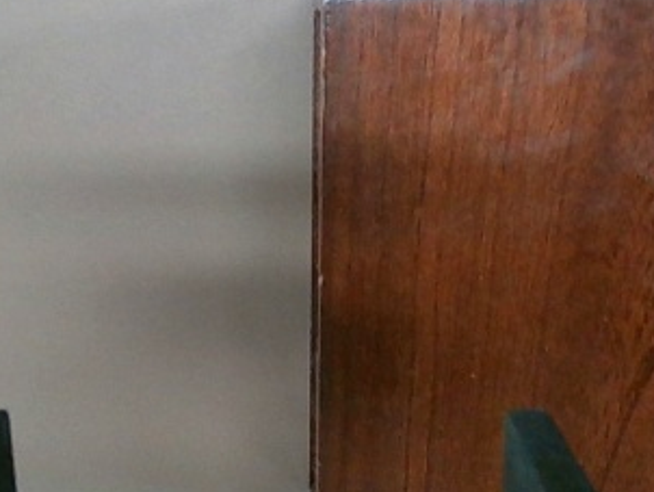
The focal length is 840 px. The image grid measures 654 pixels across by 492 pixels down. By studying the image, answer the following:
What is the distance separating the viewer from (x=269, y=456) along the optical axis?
58.2 centimetres

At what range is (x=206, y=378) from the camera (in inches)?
22.22

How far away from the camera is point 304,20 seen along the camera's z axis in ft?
1.647

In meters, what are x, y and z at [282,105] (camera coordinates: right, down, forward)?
(-0.028, -0.088, 0.517)

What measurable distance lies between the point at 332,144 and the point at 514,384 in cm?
12.1

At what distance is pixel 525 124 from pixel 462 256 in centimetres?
5.5

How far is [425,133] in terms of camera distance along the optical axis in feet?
1.032

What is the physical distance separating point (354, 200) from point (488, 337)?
0.077 m

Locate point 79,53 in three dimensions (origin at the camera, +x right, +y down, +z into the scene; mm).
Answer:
(-154, -119, 502)

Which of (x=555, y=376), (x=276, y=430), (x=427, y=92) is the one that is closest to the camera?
(x=427, y=92)

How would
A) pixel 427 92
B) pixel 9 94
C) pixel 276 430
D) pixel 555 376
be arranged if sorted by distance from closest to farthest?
1. pixel 427 92
2. pixel 555 376
3. pixel 9 94
4. pixel 276 430

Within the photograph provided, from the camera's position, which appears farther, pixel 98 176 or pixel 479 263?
pixel 98 176

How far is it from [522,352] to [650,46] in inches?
4.94

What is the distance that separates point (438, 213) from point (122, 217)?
271 millimetres

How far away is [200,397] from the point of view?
568 millimetres

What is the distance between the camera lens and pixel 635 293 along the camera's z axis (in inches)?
13.25

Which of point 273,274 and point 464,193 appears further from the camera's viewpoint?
point 273,274

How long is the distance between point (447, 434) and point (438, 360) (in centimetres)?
3.2

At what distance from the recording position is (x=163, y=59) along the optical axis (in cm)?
50.5

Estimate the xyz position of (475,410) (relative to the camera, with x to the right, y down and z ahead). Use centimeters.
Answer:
(5.8, 6.5, 34.8)

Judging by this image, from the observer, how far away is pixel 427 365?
342mm

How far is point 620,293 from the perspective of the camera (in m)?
0.336
